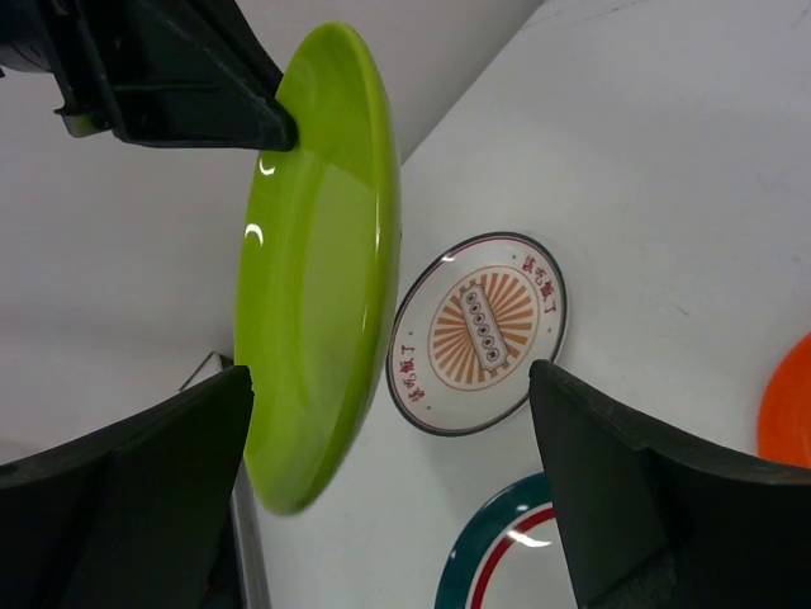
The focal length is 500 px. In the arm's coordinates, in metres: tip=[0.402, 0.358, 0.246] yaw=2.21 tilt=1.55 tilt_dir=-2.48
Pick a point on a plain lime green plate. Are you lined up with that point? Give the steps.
Plain lime green plate: at (317, 292)
Going straight down, the gripper lands at: (637, 522)
Error right in the picture: about -0.029 m
Error up in the picture: about 0.041 m
Picture right, in the arm's axes = (cos(yaw), sin(yaw)) = (cos(2.21), sin(2.21)) = (-0.597, 0.803)
Picture up, in the arm's axes = (-sin(yaw), cos(yaw)) = (-0.803, -0.597)
Move = error right * picture right + error up * picture up = -0.029 * (-0.597, 0.803) + 0.041 * (-0.803, -0.597) = (-0.016, -0.048) m
Goal = tip + move = (0.402, 0.358) + (-0.016, -0.048) = (0.386, 0.310) m
Distance to move = sqrt((-0.016)^2 + (-0.048)^2) = 0.051 m
Lined up (within 0.02 m)? 0.051 >= 0.02, so no
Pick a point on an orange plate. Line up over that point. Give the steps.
Orange plate: at (783, 425)
Going straight down, the gripper lands at: (637, 522)
Error right in the picture: about 0.086 m
Error up in the picture: about 0.027 m
Picture right, in the arm's axes = (cos(yaw), sin(yaw)) = (cos(2.21), sin(2.21)) = (-0.597, 0.803)
Picture up, in the arm's axes = (-sin(yaw), cos(yaw)) = (-0.803, -0.597)
Move = error right * picture right + error up * picture up = 0.086 * (-0.597, 0.803) + 0.027 * (-0.803, -0.597) = (-0.073, 0.053) m
Goal = tip + move = (0.402, 0.358) + (-0.073, 0.053) = (0.329, 0.411) m
Distance to move = sqrt((-0.073)^2 + 0.053^2) = 0.090 m
Lined up already (within 0.02 m)? 0.090 >= 0.02, so no
